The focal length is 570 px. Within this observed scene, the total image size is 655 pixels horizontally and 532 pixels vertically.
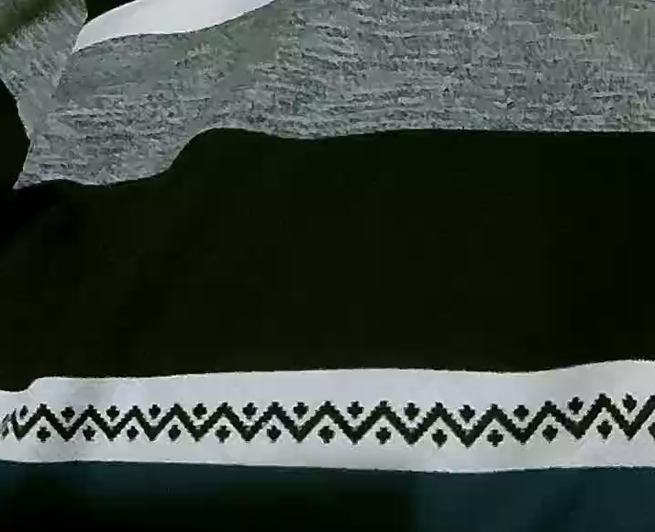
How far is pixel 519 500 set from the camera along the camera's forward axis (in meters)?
0.099

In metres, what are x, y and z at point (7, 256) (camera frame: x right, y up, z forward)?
(-0.099, 0.008, 0.155)

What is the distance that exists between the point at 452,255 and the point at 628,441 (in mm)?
55

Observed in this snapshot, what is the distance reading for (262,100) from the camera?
0.165m

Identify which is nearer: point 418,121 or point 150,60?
point 418,121

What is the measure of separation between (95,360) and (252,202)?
0.185 ft

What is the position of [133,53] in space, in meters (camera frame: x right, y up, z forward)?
(-0.069, 0.084, 0.194)

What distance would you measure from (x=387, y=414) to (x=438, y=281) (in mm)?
31

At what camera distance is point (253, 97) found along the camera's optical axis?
0.546ft

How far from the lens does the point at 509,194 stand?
12.9 cm

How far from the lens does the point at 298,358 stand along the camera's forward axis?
120 millimetres

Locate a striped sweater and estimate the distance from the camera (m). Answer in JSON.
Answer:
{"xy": [432, 250], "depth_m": 0.124}

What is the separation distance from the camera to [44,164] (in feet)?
0.565

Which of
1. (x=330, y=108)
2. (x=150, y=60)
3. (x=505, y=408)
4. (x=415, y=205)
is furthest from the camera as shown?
(x=150, y=60)

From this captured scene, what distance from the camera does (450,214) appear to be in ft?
0.422

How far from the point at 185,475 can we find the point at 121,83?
14.1cm

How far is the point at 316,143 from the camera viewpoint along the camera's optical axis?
0.150m

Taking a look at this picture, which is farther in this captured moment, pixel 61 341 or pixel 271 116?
pixel 271 116
